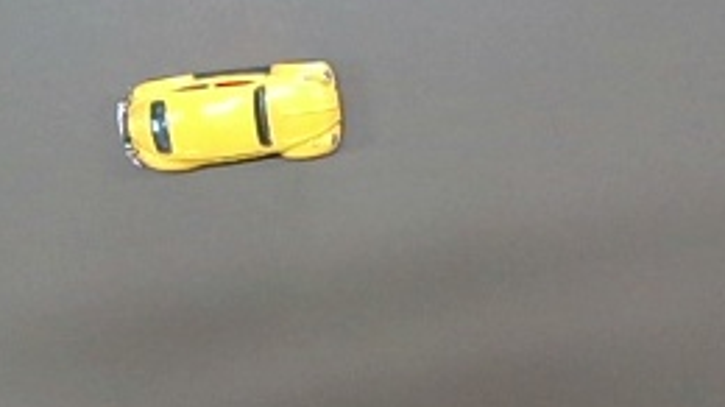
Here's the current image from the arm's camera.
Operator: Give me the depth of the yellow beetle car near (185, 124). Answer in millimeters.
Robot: 528mm
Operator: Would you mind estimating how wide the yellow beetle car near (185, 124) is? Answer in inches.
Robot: 1.7in
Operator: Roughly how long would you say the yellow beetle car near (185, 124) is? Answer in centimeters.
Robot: 11.2cm
